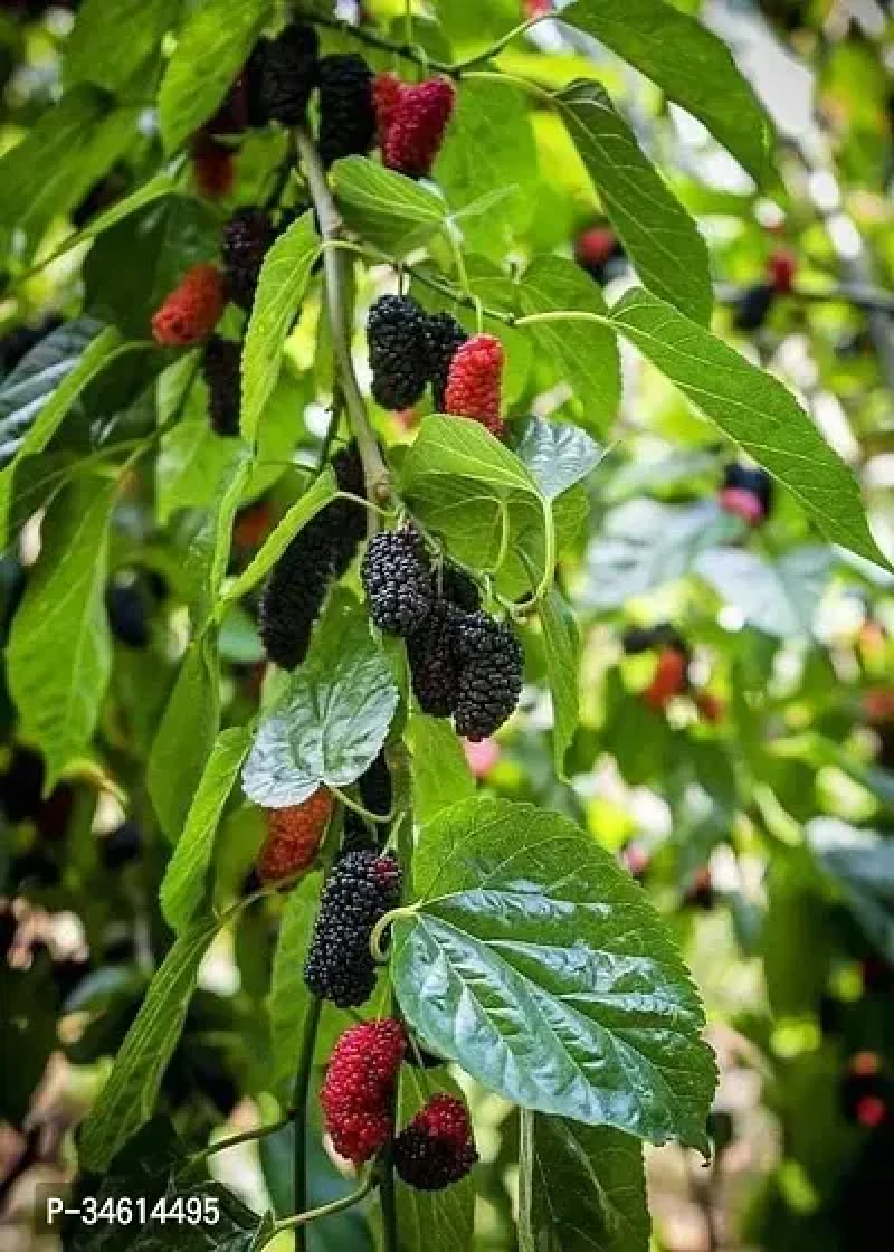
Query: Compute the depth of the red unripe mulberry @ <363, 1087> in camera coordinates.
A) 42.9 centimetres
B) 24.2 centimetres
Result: A)
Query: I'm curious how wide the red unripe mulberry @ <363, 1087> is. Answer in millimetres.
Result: 13 millimetres.
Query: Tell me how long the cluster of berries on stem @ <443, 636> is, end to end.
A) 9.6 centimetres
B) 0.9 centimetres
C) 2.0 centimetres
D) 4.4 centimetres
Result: D)
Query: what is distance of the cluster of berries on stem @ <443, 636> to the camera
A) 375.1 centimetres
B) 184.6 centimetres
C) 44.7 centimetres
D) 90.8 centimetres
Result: C)
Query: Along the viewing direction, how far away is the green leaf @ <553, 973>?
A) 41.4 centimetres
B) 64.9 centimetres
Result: A)
